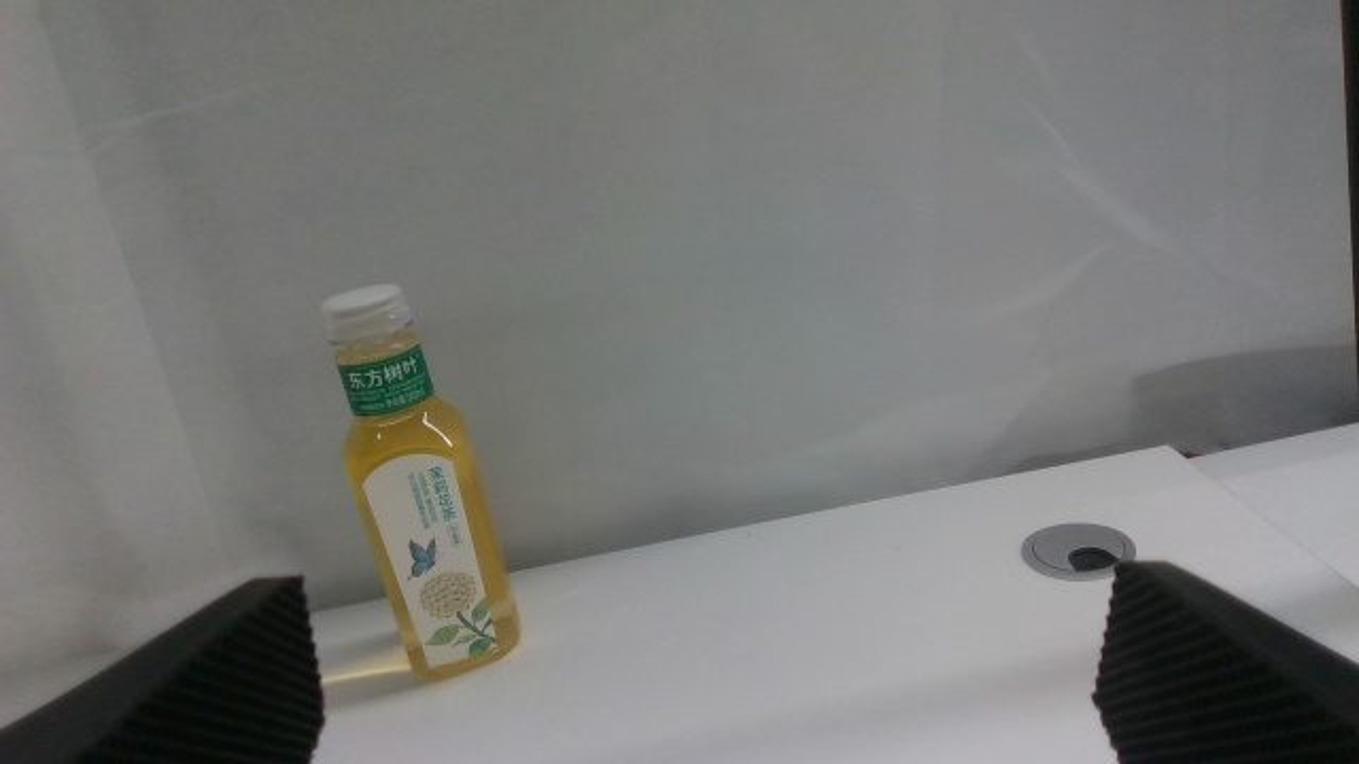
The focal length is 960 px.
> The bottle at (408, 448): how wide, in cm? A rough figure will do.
About 6 centimetres.
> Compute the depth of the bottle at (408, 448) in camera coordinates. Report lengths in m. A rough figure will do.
About 0.48 metres.
